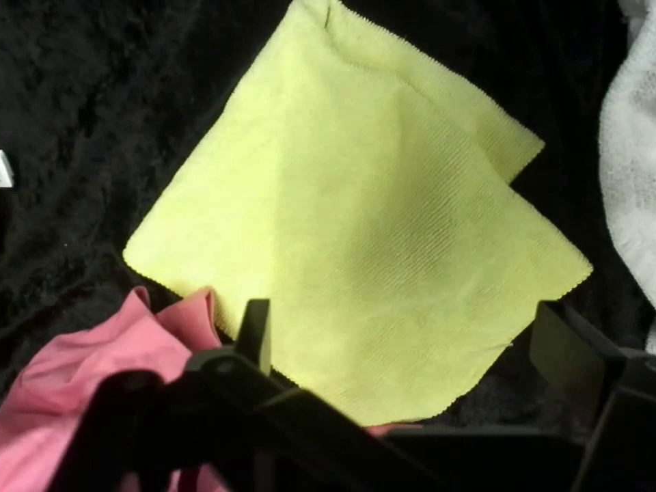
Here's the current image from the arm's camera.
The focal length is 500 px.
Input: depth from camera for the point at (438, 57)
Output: About 25.7 centimeters.
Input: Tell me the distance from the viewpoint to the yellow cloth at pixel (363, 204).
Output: About 24.6 centimeters.
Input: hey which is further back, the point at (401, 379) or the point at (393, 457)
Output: The point at (401, 379).
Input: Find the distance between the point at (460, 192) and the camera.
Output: About 24.1 centimeters.
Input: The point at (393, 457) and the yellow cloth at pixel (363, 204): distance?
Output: About 17.7 centimeters.
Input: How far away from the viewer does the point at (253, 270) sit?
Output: About 26.0 centimeters.
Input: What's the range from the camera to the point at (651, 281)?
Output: About 25.3 centimeters.
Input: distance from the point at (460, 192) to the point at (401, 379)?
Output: About 10.1 centimeters.
